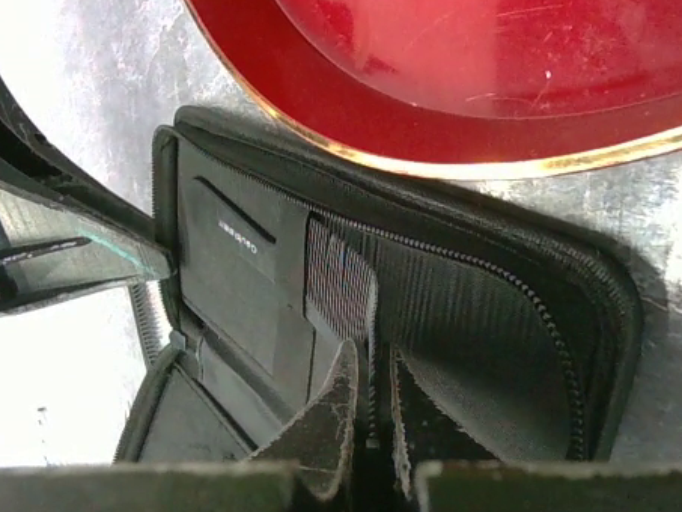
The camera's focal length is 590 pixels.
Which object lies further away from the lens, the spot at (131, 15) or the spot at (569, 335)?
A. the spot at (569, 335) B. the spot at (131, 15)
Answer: B.
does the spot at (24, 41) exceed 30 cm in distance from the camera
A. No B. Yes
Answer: B.
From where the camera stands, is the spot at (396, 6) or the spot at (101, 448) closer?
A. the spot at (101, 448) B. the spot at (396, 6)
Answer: B.
